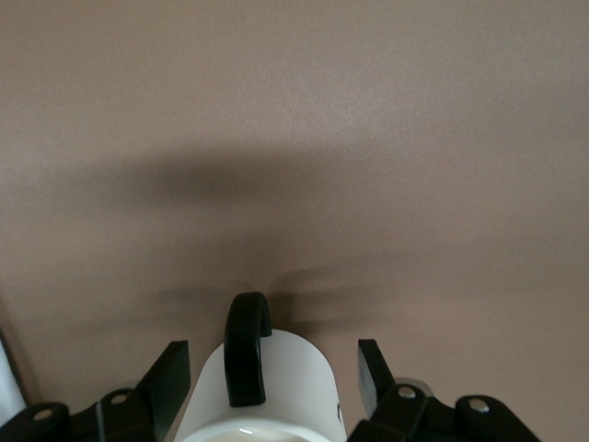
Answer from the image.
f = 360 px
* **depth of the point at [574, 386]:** 240 mm
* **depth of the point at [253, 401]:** 154 mm
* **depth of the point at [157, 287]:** 220 mm
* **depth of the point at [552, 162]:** 208 mm
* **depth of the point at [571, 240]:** 218 mm
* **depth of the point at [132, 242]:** 213 mm
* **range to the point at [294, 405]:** 159 mm
